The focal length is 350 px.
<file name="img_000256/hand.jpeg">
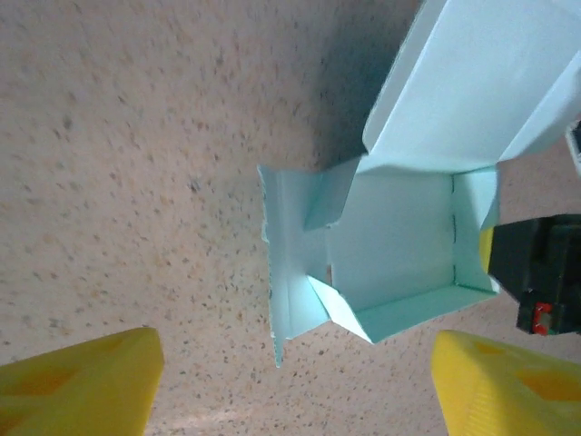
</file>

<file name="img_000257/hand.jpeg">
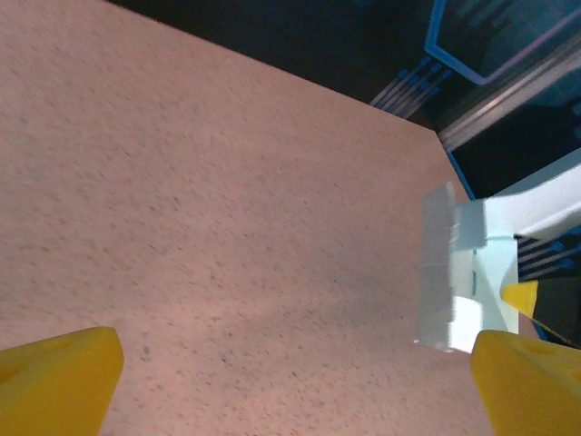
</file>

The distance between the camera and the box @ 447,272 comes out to 0.21 meters.
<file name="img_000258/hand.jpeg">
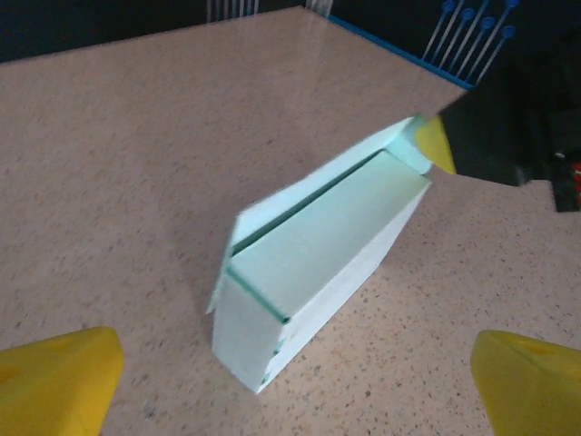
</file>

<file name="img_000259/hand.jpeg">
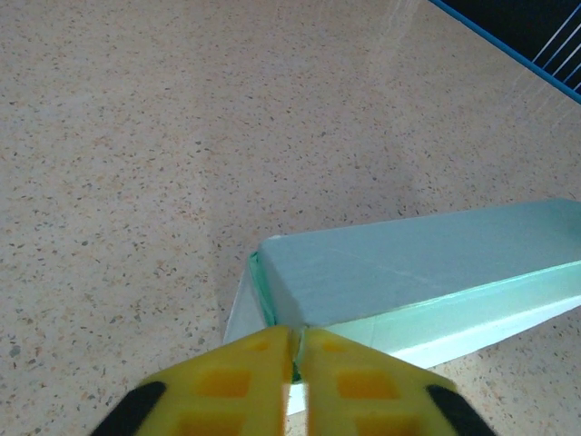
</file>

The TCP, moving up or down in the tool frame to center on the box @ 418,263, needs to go 0.01 meters up.
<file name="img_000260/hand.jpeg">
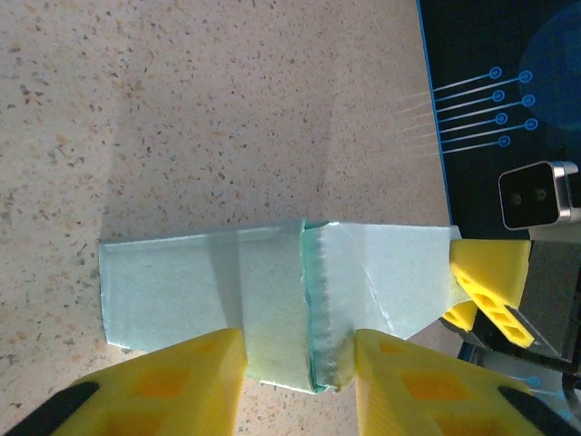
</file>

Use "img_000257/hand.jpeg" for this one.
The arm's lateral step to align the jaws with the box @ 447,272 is 0.09 meters right.
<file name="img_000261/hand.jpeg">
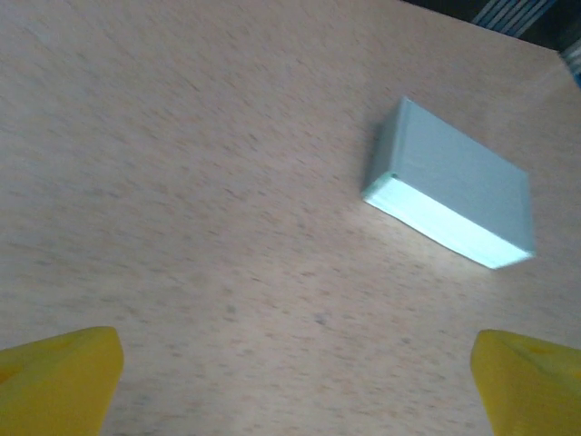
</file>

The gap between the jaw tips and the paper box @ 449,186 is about 0.25 meters.
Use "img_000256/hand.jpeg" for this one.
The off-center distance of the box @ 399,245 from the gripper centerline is 0.08 meters right.
